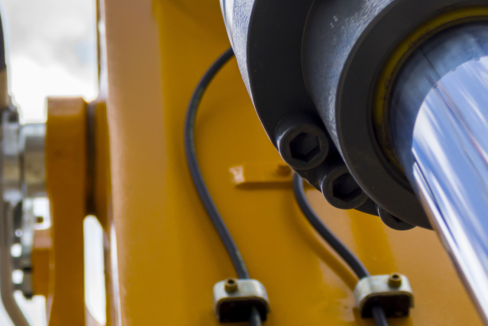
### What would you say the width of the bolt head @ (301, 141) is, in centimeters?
3.2

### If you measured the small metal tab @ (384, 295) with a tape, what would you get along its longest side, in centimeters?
4.5

